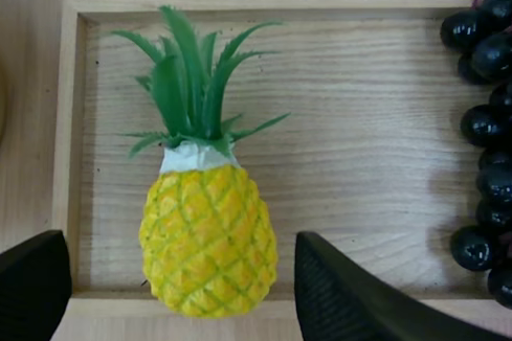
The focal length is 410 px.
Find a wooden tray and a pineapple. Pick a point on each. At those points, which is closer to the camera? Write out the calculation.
Wooden tray: at (369, 166), depth ≈ 21.3 cm
Pineapple: at (206, 236), depth ≈ 15.3 cm
Depths: 15.3 < 21.3
Closer to the camera: pineapple
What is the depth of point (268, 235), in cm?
16.9
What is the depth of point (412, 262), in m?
0.206
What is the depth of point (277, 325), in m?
0.211
